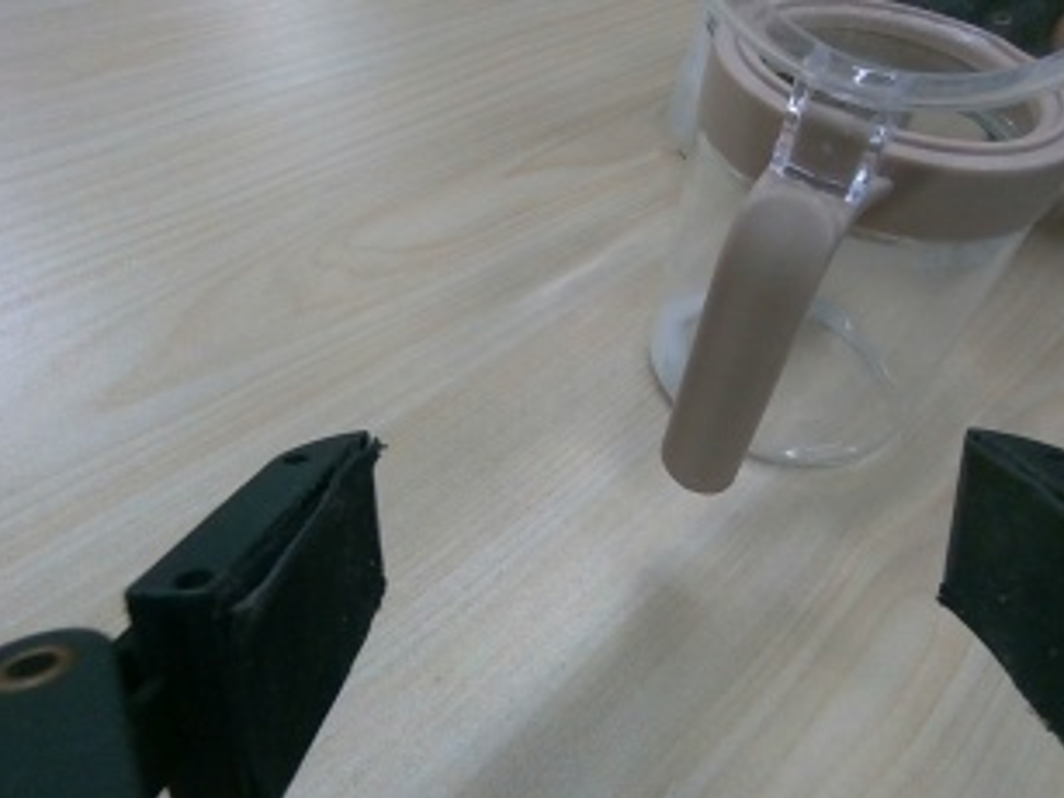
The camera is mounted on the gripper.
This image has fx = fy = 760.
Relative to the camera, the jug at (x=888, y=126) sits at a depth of 12 centimeters.
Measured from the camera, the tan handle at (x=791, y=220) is 12 centimeters away.
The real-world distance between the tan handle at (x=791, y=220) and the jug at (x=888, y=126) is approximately 2 centimeters.
